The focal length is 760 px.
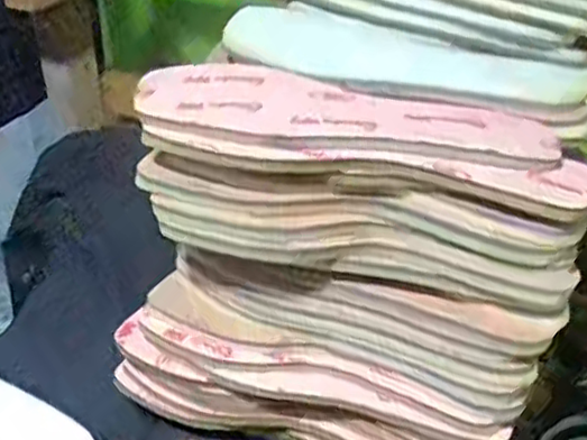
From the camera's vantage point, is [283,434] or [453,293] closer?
[453,293]

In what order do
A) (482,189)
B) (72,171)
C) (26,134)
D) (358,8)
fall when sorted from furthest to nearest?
(26,134), (72,171), (358,8), (482,189)

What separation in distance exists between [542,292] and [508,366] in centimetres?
5.1

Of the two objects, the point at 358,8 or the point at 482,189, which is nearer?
the point at 482,189

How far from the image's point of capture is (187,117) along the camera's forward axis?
0.421 metres

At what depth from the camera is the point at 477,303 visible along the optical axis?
430 millimetres

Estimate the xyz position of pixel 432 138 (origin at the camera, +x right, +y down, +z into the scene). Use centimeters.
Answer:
(7.6, -4.5, 41.6)

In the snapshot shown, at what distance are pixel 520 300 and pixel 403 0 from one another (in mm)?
278

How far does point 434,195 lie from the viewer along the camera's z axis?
0.410 meters

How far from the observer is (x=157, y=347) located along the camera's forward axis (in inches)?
19.73

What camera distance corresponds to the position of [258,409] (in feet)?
1.624

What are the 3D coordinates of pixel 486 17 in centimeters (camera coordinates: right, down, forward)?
(14.6, -15.3, 57.2)

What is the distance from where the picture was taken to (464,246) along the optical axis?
0.418 metres

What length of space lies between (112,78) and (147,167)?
23.84 inches

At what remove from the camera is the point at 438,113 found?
0.440 m

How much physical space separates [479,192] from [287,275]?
0.428 ft

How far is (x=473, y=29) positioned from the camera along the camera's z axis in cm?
58.2

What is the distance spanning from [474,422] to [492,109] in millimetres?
187

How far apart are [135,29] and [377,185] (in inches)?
31.36

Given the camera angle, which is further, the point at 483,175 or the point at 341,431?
the point at 341,431

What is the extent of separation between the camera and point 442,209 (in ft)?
1.353

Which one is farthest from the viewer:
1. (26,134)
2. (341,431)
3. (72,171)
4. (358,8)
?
(26,134)

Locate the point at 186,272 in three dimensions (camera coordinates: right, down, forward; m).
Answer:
(-0.072, 0.035, 0.516)
